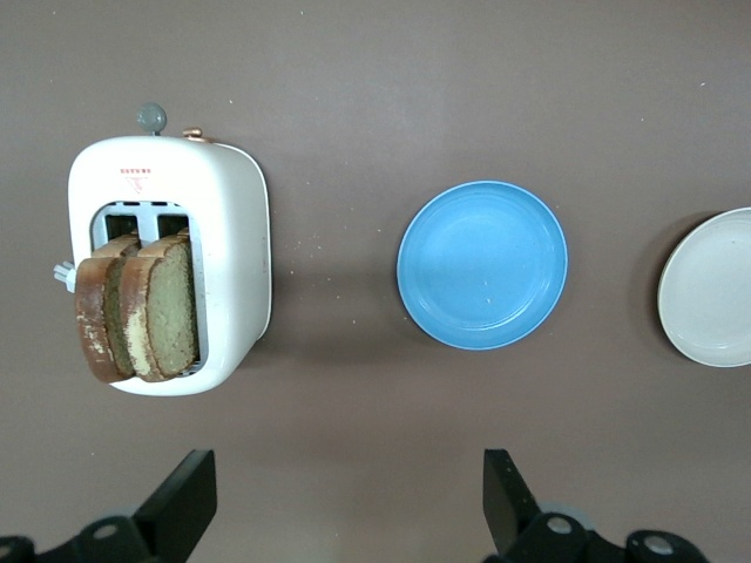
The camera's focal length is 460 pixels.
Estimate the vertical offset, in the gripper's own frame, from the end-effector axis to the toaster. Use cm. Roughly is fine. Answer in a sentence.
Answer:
The TCP, moving up or down in the tool frame to center on the toaster, needs to go 13 centimetres up.
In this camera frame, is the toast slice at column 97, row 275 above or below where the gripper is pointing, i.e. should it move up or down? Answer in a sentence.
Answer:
As shown by the wrist cam, the gripper reaches the toast slice at column 97, row 275 in aim by moving up.
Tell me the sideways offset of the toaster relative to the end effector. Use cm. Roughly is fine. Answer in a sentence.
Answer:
The lateral offset of the toaster from the gripper fingertips is 17 centimetres to the left.
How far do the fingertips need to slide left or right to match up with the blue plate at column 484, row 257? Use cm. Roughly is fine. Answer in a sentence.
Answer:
Measured sideways from the fingers, the position of the blue plate is 13 centimetres to the right.
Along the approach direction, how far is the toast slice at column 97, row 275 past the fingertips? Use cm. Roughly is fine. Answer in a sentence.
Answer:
Moving straight along its axis, the tool tip reaches the level of the toast slice at column 97, row 275 after 16 centimetres.
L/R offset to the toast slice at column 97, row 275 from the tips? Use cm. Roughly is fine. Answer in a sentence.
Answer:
Seen from the wrist camera, the toast slice at column 97, row 275 is offset from the fingertips by 19 centimetres to the left.
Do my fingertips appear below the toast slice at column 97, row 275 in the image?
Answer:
Yes.
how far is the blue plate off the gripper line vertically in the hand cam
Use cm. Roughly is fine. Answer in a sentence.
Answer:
Looking through the wrist camera, the vertical separation between the gripper's forward line and the blue plate is 6 centimetres up.
